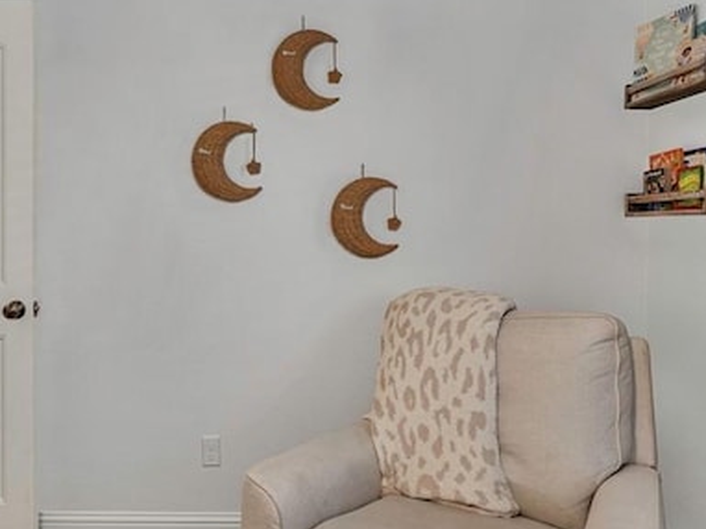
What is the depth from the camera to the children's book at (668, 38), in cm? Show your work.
Edges: (695, 5), (633, 81)
Real size across the line of sight ≈ 33.7 cm
Size in the image = sqrt((695 - 633)^2 + (81 - 5)^2) = 98 px
Focal length ≈ 690 px
Depth = focal length * real size / size in the image = 690 * 33.7 / 98 = 237.3 cm
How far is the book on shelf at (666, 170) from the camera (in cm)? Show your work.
Edges: (664, 150), (664, 192)
Real size across the line of sight ≈ 14.4 cm
Size in the image = 192 - 150 = 42 px
Depth = focal length * real size / size in the image = 690 * 14.4 / 42 = 236.6 cm
